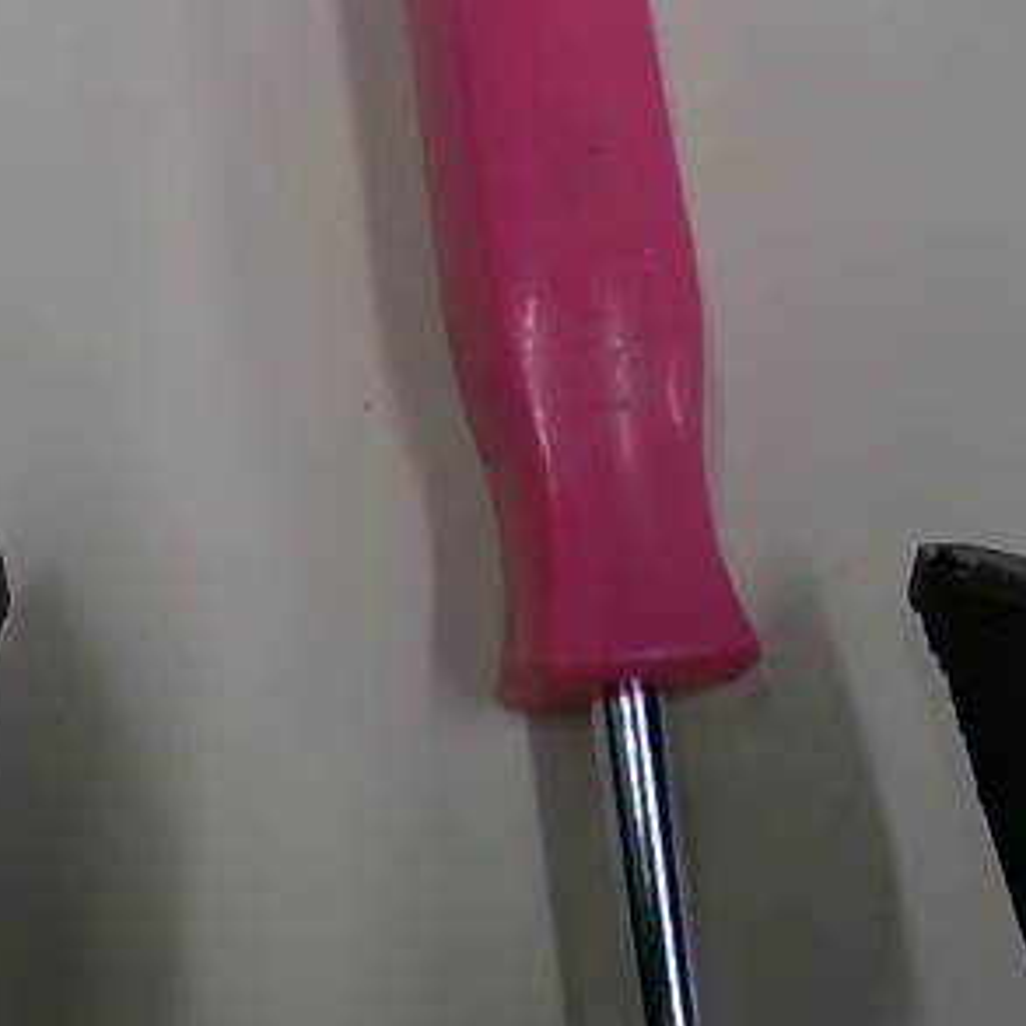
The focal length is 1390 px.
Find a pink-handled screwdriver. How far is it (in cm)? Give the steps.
Position in the image: (562, 236)
Opposite edges: (500, 546), (708, 514)
Span in the image = √((708 - 500)² + (546 - 514)²) = 210 px
Physical span ≈ 1.6 cm
Distance from the camera = focal length · physical span / span in the image = 1390 · 1.6 / 210 = 10.6 cm
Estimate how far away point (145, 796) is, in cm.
10.8
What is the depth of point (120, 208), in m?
0.124
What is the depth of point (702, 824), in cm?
10.7
